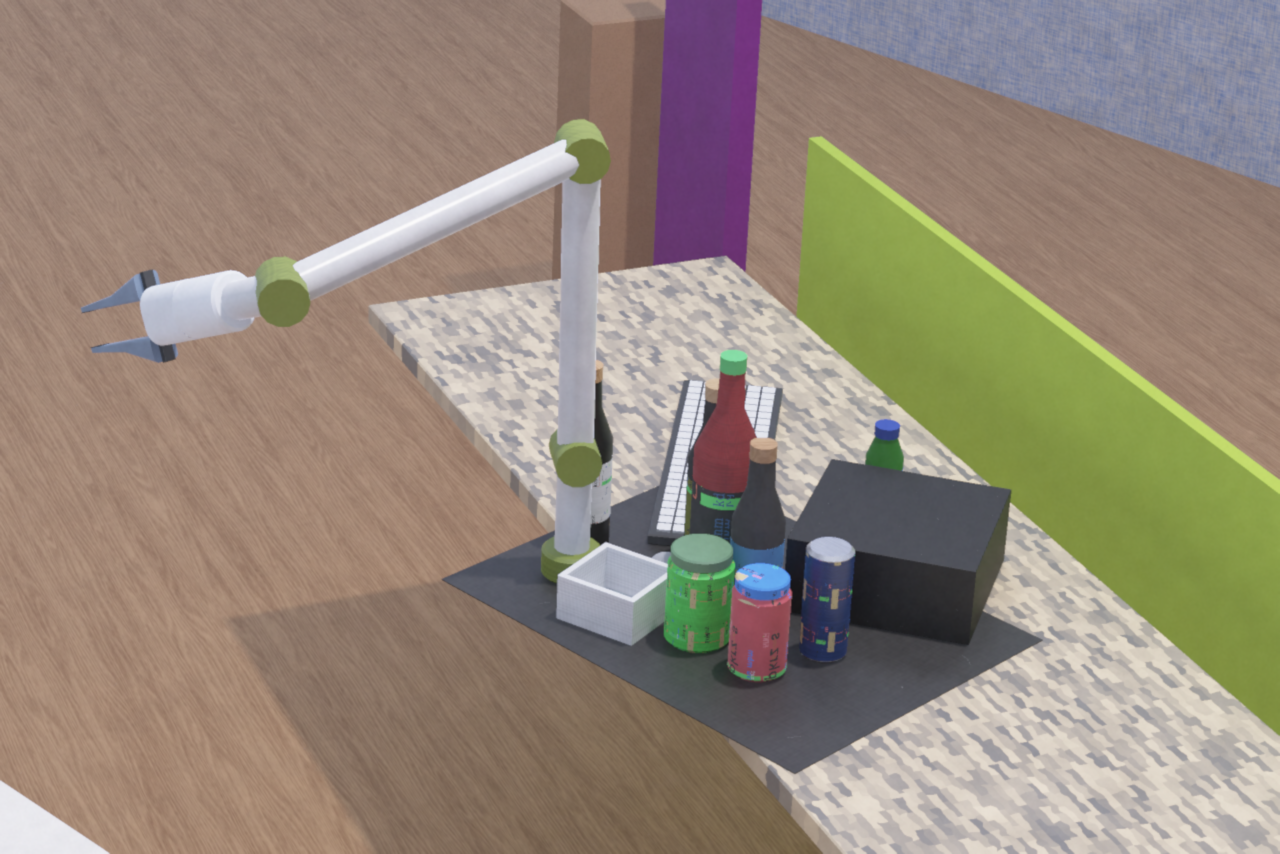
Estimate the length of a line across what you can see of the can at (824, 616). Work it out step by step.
True size ~ 14.2 cm
Opposite edges: (821, 662), (831, 537)
Size in pixels = sqrt((831 - 821)**2 + (662 - 537)**2) = 125 px
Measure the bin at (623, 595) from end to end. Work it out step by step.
True size ~ 12.4 cm
Opposite edges: (560, 573), (664, 610)
Size in pixels = sqrt((664 - 560)**2 + (610 - 573)**2) = 110 px
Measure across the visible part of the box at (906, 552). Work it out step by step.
True size ~ 25.1 cm
Opposite edges: (791, 531), (999, 569)
Size in pixels = sqrt((999 - 791)**2 + (569 - 531)**2) = 211 px
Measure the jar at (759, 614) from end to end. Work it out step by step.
True size ~ 12.9 cm
Opposite edges: (755, 681), (763, 564)
Size in pixels = sqrt((763 - 755)**2 + (681 - 564)**2) = 117 px
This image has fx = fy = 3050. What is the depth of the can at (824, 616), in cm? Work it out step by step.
Distance from the camera = focal length * true size / size in pixels = 3050 * 14.2 / 125 = 346.5 cm
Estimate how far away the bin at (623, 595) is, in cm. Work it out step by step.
Distance from the camera = focal length * true size / size in pixels = 3050 * 12.4 / 110 = 343.8 cm
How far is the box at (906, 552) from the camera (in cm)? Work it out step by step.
Distance from the camera = focal length * true size / size in pixels = 3050 * 25.1 / 211 = 362.8 cm
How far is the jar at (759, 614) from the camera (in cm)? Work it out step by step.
Distance from the camera = focal length * true size / size in pixels = 3050 * 12.9 / 117 = 336.3 cm
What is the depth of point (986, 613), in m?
3.480
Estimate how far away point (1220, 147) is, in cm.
655.3
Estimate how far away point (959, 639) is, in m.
3.413
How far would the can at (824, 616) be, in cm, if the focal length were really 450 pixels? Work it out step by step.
Distance from the camera = focal length * true size / size in pixels = 450 * 14.2 / 125 = 51.1 cm
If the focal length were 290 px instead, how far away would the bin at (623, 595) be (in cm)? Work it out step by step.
Distance from the camera = focal length * true size / size in pixels = 290 * 12.4 / 110 = 32.7 cm
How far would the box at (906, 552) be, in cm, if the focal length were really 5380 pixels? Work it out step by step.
Distance from the camera = focal length * true size / size in pixels = 5380 * 25.1 / 211 = 640.0 cm
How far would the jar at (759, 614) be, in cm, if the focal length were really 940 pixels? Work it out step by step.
Distance from the camera = focal length * true size / size in pixels = 940 * 12.9 / 117 = 103.6 cm
